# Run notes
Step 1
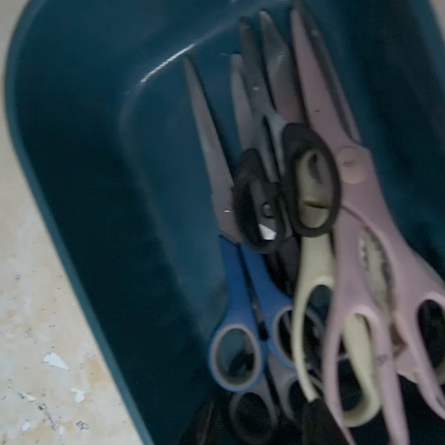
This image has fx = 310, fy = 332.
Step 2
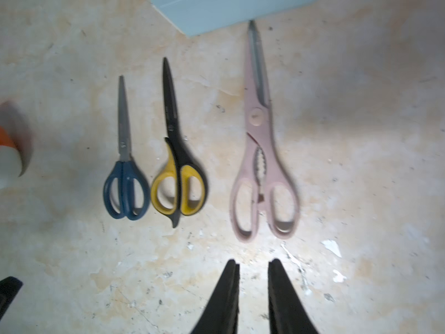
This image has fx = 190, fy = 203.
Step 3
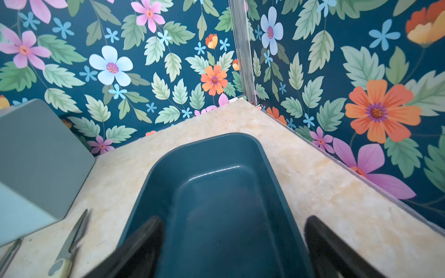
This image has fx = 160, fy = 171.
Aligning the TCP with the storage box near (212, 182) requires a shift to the left.
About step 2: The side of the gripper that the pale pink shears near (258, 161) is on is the right.
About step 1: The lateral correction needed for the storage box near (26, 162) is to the left.
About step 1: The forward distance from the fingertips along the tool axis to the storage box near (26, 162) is 2.7 inches.
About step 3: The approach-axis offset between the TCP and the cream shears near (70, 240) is 3.2 inches.
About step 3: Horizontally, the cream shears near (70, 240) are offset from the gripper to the left.
